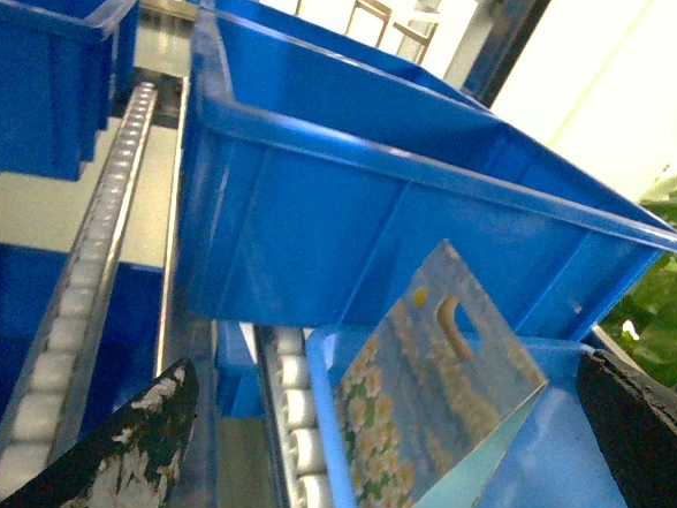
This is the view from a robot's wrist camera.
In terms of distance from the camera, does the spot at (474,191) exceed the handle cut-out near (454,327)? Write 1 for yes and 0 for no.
1
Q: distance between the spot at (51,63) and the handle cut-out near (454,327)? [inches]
16.7
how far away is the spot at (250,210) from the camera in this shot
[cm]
30.4
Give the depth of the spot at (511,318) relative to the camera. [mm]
450
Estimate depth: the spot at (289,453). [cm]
31.8
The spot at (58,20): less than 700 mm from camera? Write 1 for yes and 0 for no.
1
